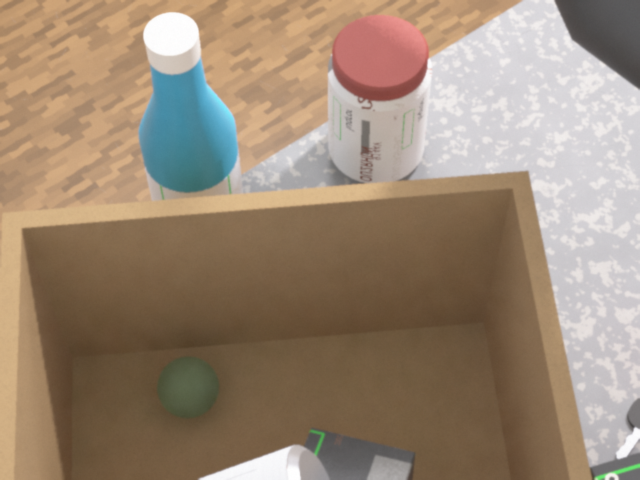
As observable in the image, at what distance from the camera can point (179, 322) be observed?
2.793ft

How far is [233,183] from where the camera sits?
83.4 cm

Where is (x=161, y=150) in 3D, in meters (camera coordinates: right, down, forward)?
(-0.095, -0.054, 0.788)

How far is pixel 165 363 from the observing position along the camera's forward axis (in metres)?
0.878

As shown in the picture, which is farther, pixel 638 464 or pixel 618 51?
pixel 638 464

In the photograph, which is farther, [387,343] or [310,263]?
[387,343]

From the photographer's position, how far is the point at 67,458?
82.7 cm

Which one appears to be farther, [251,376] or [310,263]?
[251,376]

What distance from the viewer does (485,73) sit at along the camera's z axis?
3.293ft

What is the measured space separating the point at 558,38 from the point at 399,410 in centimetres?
34.0

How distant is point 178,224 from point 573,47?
409 millimetres

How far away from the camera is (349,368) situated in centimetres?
87.5

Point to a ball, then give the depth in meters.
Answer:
[188,387], 0.828 meters

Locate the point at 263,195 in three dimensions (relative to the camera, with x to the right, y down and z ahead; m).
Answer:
(-0.032, -0.025, 0.747)

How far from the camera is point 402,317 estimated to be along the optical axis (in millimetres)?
874

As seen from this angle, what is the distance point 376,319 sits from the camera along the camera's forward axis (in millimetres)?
873

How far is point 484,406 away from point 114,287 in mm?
253

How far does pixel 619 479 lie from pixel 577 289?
177mm
